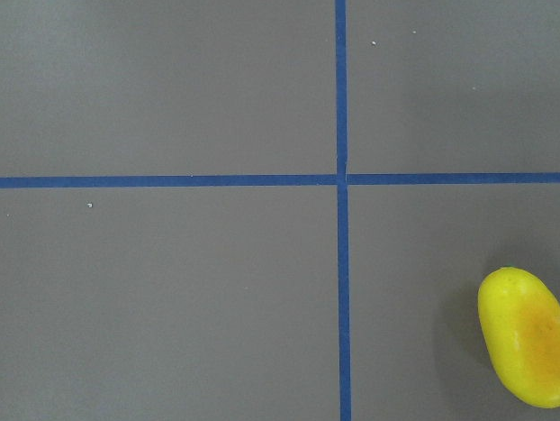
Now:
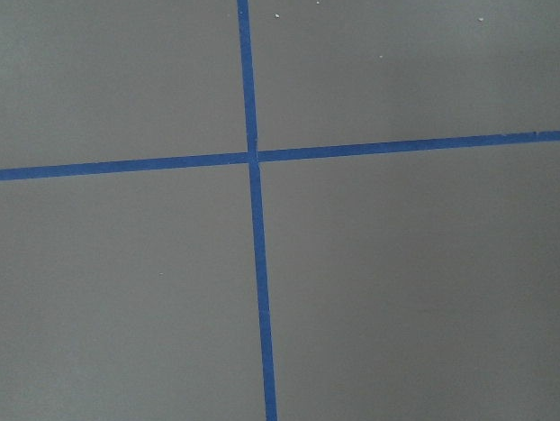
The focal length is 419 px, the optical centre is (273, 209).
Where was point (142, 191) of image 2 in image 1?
[232, 206]
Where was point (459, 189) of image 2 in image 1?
[550, 225]
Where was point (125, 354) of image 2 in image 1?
[204, 365]
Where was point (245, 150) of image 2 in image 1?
[334, 172]
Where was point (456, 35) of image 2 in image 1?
[554, 69]
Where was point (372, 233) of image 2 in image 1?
[457, 264]
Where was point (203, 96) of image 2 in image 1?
[296, 117]
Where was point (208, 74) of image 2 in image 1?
[303, 96]
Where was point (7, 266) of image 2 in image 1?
[99, 269]
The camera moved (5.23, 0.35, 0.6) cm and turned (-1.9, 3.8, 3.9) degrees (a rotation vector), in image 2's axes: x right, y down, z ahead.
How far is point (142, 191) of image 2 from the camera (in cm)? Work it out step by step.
Match in image 1: (232, 206)
Lens distortion: small
With the camera's turn undone = (232, 206) rotated by (1.9, -3.8, -3.9) degrees = (203, 196)
Disparity in x = 203 - 142 = 61 px
Pixels from centre = 203 - 273 = -70 px
Depth = (focal length * move right - pixels from centre * move ahead) / disparity = (419 * 5.23 - (-70) * 0.6) / 61 = (2191.37 - (-42)) / 61 = 2233.37 / 61 = 36.6 cm
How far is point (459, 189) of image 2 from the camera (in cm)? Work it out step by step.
Match in image 1: (550, 225)
Lens distortion: small
With the camera's turn undone = (550, 225) rotated by (1.9, -3.8, -3.9) degrees = (512, 194)
Disparity in x = 512 - 459 = 53 px
Pixels from centre = 512 - 273 = 239 px
Depth = (focal length * move right - pixels from centre * move ahead) / disparity = (419 * 5.23 - 239 * 0.6) / 53 = (2191.37 - 143.4) / 53 = 2047.97 / 53 = 38.6 cm
